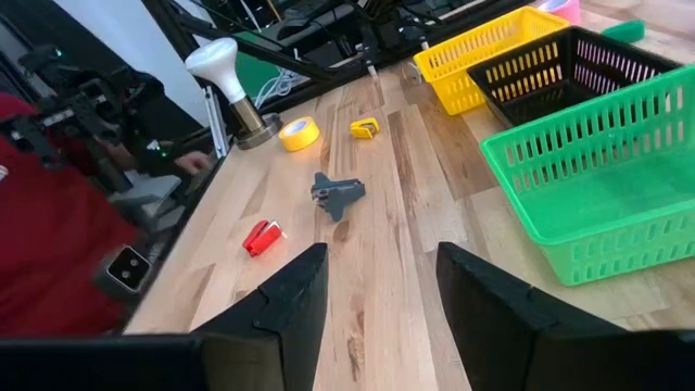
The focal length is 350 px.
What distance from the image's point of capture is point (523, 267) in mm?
232

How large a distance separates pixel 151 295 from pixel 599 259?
16.74 inches

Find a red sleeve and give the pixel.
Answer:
(43, 250)

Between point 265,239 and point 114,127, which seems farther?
point 114,127

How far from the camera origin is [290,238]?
37.0 centimetres

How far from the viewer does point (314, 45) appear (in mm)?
1089

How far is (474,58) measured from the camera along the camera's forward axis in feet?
1.568

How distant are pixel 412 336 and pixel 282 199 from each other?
0.261 metres

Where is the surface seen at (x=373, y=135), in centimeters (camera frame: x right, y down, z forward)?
(2.7, -8.3, 47.3)

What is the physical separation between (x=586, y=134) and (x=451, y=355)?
0.595ft

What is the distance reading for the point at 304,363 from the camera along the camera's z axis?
0.076m

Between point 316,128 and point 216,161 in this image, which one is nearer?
point 316,128

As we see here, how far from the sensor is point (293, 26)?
1.116 metres

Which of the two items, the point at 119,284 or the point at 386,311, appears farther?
the point at 119,284

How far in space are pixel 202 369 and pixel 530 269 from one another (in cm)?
23.6

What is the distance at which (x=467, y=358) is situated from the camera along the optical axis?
0.278 feet

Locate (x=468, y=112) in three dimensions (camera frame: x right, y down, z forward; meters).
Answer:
(0.138, -0.100, 0.417)

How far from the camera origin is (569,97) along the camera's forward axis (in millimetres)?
352
